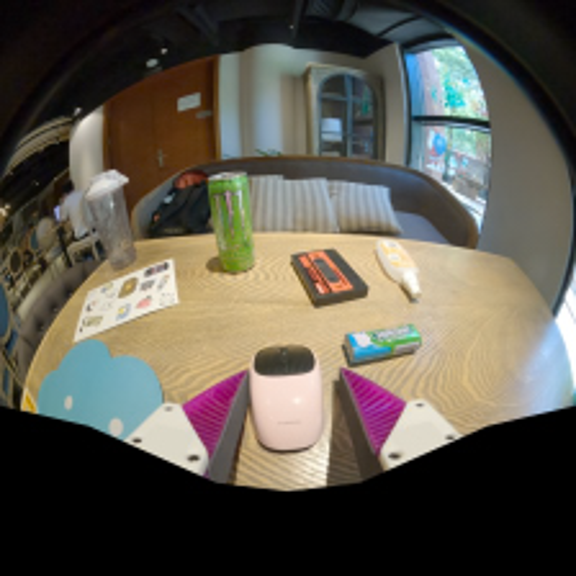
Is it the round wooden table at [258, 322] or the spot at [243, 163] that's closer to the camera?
The round wooden table at [258, 322] sits closer.
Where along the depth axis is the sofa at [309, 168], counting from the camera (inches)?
Somewhere near 47.3in.
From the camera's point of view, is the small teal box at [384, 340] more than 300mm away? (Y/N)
N
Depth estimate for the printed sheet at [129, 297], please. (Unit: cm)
The camera is 30.7cm from the printed sheet at [129, 297].
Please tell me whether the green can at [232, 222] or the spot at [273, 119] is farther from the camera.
The spot at [273, 119] is deeper.
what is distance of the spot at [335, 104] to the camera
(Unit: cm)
Close to 173.0cm.
